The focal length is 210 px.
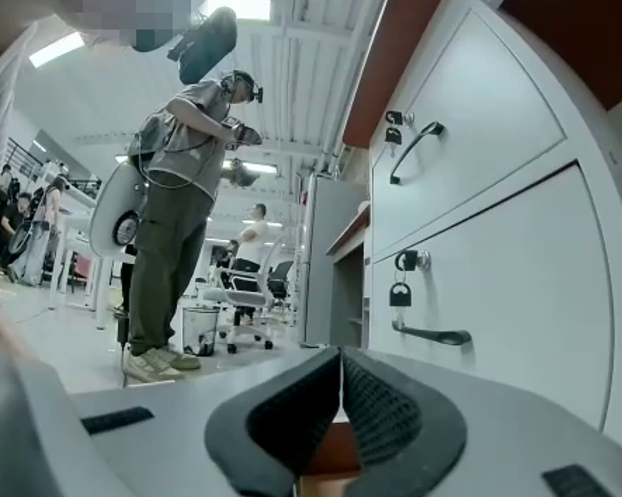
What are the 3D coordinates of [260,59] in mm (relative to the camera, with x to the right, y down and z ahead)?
(-655, -2168, 1965)

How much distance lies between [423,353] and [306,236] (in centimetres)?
163.3

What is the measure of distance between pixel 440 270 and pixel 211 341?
57.31 inches

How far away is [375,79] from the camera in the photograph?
10.59 inches

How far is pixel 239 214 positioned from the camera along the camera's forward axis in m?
4.567

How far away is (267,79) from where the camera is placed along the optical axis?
2237 mm

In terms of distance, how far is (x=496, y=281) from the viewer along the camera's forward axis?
0.102m

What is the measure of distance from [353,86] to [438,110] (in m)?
2.410

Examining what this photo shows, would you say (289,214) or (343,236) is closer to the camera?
(343,236)

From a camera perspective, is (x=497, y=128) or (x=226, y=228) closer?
(x=497, y=128)

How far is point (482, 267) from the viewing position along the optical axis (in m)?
0.115

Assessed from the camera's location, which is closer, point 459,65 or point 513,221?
point 513,221

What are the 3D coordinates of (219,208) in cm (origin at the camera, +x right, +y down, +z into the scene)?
(-204.4, -87.5, 458.5)

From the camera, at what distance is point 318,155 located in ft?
11.120

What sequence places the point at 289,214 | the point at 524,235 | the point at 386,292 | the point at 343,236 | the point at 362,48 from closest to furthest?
1. the point at 524,235
2. the point at 386,292
3. the point at 343,236
4. the point at 362,48
5. the point at 289,214

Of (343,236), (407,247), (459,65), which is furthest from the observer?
(343,236)

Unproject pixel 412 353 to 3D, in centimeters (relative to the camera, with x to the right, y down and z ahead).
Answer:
(10.2, 11.0, 19.2)

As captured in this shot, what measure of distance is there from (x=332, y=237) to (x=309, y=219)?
0.249 m

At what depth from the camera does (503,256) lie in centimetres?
9.8

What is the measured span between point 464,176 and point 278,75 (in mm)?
2936

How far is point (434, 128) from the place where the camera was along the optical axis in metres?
0.163

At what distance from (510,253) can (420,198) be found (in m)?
0.125

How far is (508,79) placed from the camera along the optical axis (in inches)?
3.17
